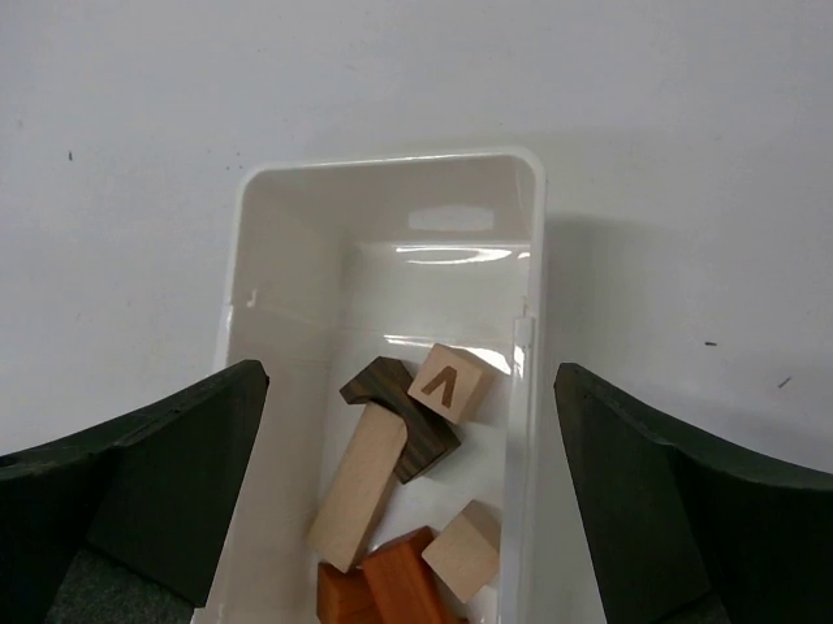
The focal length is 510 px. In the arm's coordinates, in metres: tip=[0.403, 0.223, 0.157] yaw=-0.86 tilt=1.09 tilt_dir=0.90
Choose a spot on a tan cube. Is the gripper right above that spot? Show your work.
Tan cube: at (452, 382)
Where the gripper would land: (505, 387)
Gap right in the picture ~ -0.020 m
Gap up in the picture ~ 0.001 m
Picture right, in the arm's axes = (cos(yaw), sin(yaw)) = (cos(-0.86), sin(-0.86)) = (0.652, -0.758)
Picture up, in the arm's axes = (-sin(yaw), cos(yaw)) = (0.758, 0.652)
Move = gap right * picture right + gap up * picture up = -0.020 * (0.652, -0.758) + 0.001 * (0.758, 0.652) = (-0.012, 0.016) m
New position = tip + move = (0.403, 0.223) + (-0.012, 0.016) = (0.391, 0.239) m
Length of the move = sqrt((-0.012)**2 + 0.016**2) = 0.02000 m
Lined up (within 0.02 m)? 0.02000 >= 0.02, so no
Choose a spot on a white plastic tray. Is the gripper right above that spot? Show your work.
White plastic tray: at (392, 256)
Where the gripper would land: (505, 387)
Gap right in the picture ~ -0.065 m
Gap up in the picture ~ 0.079 m
Picture right, in the arm's axes = (cos(yaw), sin(yaw)) = (cos(-0.86), sin(-0.86)) = (0.652, -0.758)
Picture up, in the arm's axes = (-sin(yaw), cos(yaw)) = (0.758, 0.652)
Move = gap right * picture right + gap up * picture up = -0.065 * (0.652, -0.758) + 0.079 * (0.758, 0.652) = (0.018, 0.101) m
New position = tip + move = (0.403, 0.223) + (0.018, 0.101) = (0.421, 0.324) m
Length of the move = sqrt(0.018**2 + 0.101**2) = 0.103 m
Lined up (within 0.02 m)? 0.103 >= 0.02, so no
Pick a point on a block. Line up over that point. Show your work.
Block: at (359, 490)
Where the gripper would land: (505, 387)
Gap right in the picture ~ -0.077 m
Gap up in the picture ~ -0.055 m
Picture right, in the arm's axes = (cos(yaw), sin(yaw)) = (cos(-0.86), sin(-0.86)) = (0.652, -0.758)
Picture up, in the arm's axes = (-sin(yaw), cos(yaw)) = (0.758, 0.652)
Move = gap right * picture right + gap up * picture up = -0.077 * (0.652, -0.758) + (-0.055) * (0.758, 0.652) = (-0.092, 0.023) m
New position = tip + move = (0.403, 0.223) + (-0.092, 0.023) = (0.311, 0.246) m
Length of the move = sqrt((-0.092)**2 + 0.023**2) = 0.095 m
Lined up before moving (within 0.02 m)? 0.095 >= 0.02, so no
